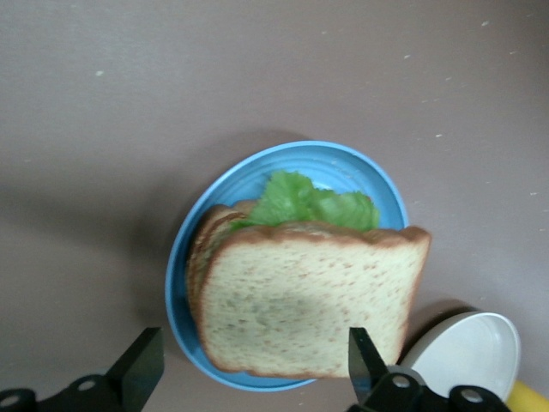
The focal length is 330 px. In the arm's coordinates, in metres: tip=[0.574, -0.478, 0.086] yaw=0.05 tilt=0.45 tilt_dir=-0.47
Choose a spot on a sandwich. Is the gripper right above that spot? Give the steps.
Sandwich: at (309, 300)
Where the gripper would land: (240, 306)
Gap right in the picture ~ 0.038 m
Gap up in the picture ~ 0.000 m
Picture right, in the arm's axes = (cos(yaw), sin(yaw)) = (cos(0.05), sin(0.05)) = (0.999, 0.050)
Picture up, in the arm's axes = (-sin(yaw), cos(yaw)) = (-0.050, 0.999)
Move = gap right * picture right + gap up * picture up = 0.038 * (0.999, 0.050) + 0.000 * (-0.050, 0.999) = (0.038, 0.002) m
Goal = tip + move = (0.574, -0.478) + (0.038, 0.002) = (0.612, -0.476) m
Distance to move = sqrt(0.038**2 + 0.002**2) = 0.038 m
Lined up (within 0.02 m)? 0.038 >= 0.02, so no
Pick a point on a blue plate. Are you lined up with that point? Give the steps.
Blue plate: at (344, 167)
Where the gripper would land: (240, 306)
Gap right in the picture ~ 0.100 m
Gap up in the picture ~ 0.062 m
Picture right, in the arm's axes = (cos(yaw), sin(yaw)) = (cos(0.05), sin(0.05)) = (0.999, 0.050)
Picture up, in the arm's axes = (-sin(yaw), cos(yaw)) = (-0.050, 0.999)
Move = gap right * picture right + gap up * picture up = 0.100 * (0.999, 0.050) + 0.062 * (-0.050, 0.999) = (0.097, 0.067) m
Goal = tip + move = (0.574, -0.478) + (0.097, 0.067) = (0.671, -0.411) m
Distance to move = sqrt(0.097**2 + 0.067**2) = 0.118 m
Lined up (within 0.02 m)? 0.118 >= 0.02, so no
